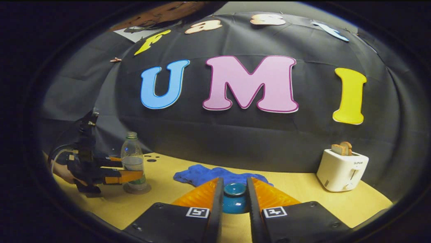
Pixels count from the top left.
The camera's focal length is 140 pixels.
* **the round teal teacup lid at (234, 198) camera range (inches):** 4
* **the spot at (269, 56) compared to the spot at (143, 88), nearer:** spot at (269, 56)
* **the spot at (219, 118) distance from lens (inches):** 22
